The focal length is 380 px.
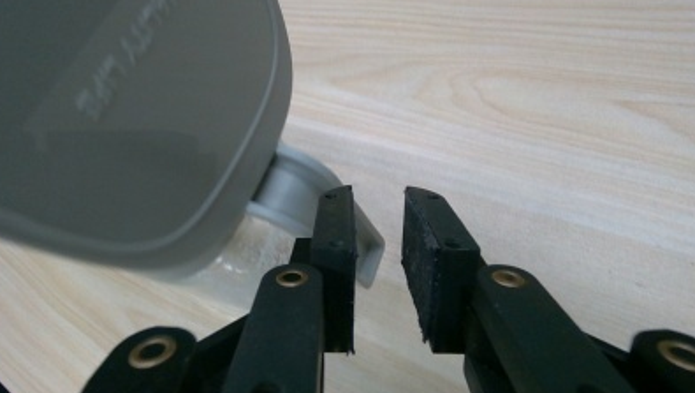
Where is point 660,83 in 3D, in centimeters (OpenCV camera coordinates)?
(15.3, -5.5, 18.5)

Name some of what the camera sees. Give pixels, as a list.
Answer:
- lid [122,106]

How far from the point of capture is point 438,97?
0.718ft

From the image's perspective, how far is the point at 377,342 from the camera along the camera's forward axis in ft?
0.553

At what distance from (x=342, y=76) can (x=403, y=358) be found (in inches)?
6.78

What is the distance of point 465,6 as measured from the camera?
246 millimetres

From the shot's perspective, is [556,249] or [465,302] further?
[556,249]

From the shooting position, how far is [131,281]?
0.222m

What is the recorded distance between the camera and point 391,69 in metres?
0.239

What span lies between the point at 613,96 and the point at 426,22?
11.9cm

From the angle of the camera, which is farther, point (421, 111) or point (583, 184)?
point (421, 111)

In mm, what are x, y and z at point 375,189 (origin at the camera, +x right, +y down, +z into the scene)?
(15, -4, 204)

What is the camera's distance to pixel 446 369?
0.513ft

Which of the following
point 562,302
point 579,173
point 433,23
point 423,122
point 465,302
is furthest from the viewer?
point 433,23

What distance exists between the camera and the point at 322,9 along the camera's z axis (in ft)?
0.939

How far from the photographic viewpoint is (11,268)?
256 millimetres

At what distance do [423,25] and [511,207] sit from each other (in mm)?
139

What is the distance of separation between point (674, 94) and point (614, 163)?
47 mm
